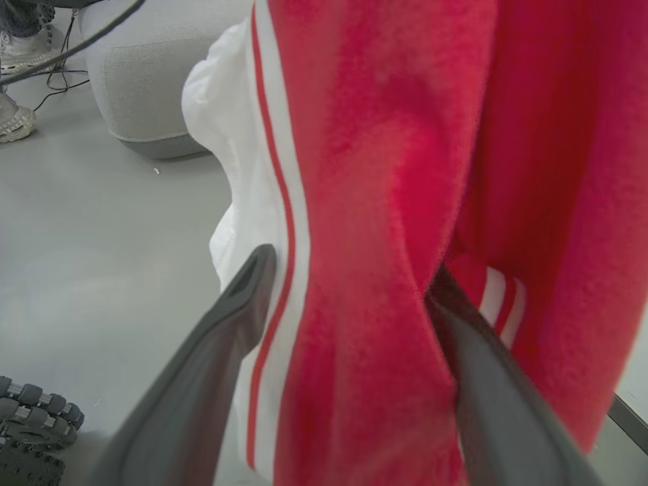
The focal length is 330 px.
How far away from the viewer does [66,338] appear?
38.9 cm

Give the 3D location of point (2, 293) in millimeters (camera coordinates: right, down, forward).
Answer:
(-412, 66, 419)

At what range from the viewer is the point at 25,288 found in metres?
0.424

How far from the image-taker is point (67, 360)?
0.376 metres

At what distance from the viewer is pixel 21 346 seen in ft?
1.254

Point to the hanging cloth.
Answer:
(364, 202)

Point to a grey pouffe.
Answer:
[163,81]

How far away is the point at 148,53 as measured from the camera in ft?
1.518

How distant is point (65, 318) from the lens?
403 millimetres

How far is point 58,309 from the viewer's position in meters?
0.410

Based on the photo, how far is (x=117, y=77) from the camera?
46.8 centimetres
